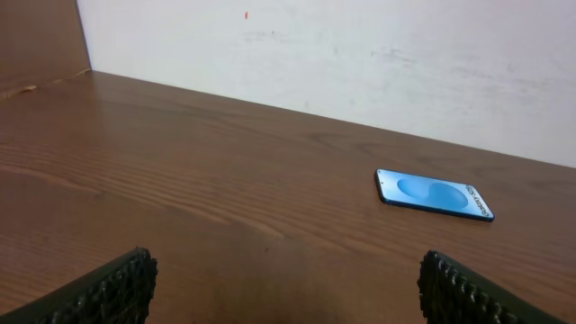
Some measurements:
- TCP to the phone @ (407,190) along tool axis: 27.9 cm
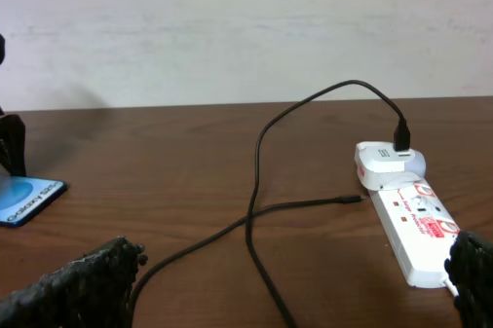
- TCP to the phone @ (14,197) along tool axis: 24.0 cm
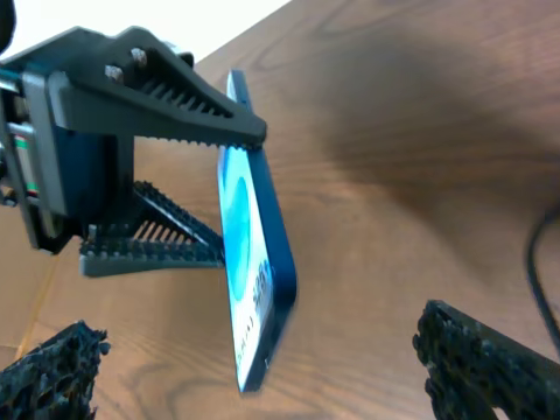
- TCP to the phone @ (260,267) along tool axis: 2.6 cm
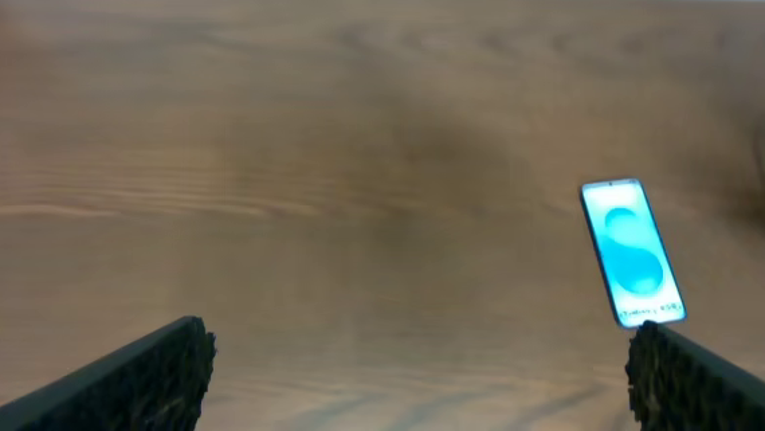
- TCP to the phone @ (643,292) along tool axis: 29.5 cm
